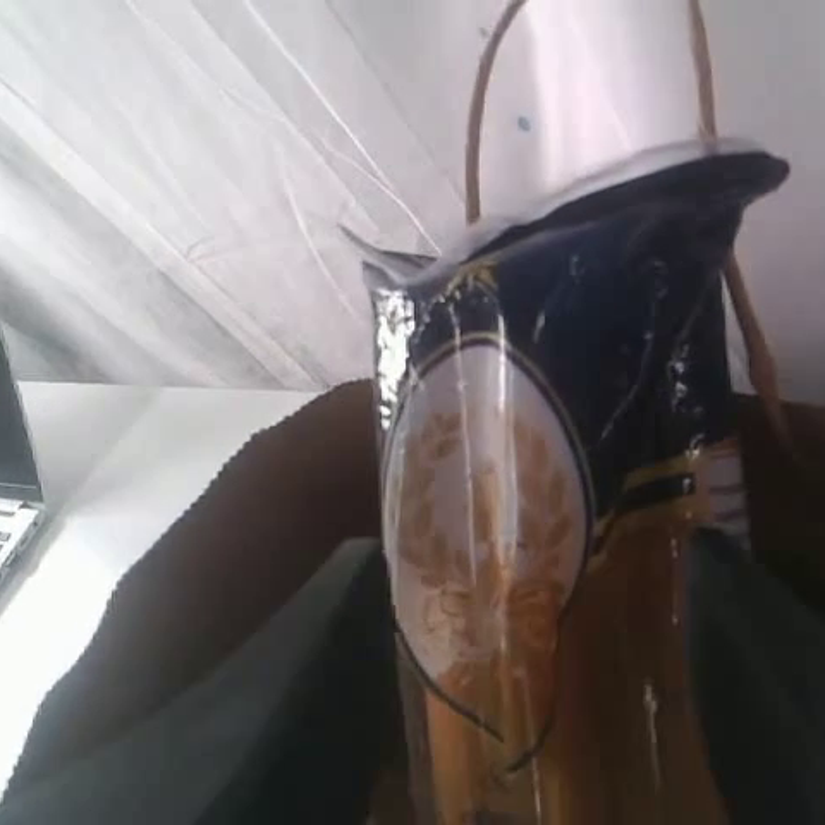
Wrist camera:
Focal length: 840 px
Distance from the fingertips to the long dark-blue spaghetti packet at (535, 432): 0.034 meters.
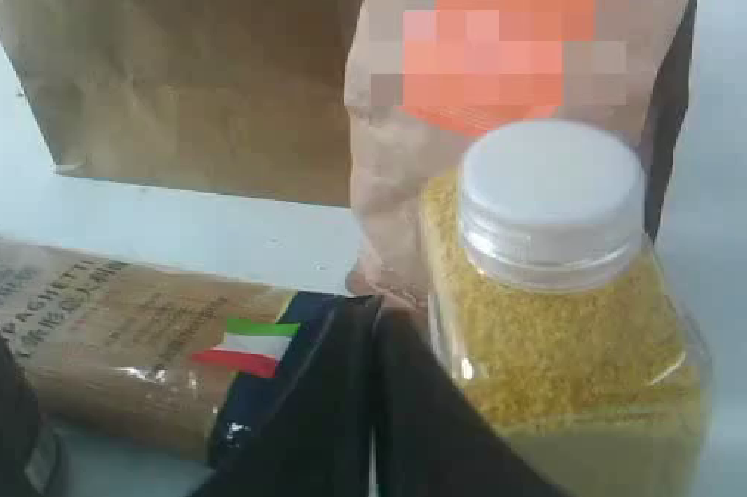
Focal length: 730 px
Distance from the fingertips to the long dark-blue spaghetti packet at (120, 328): 0.260 meters.
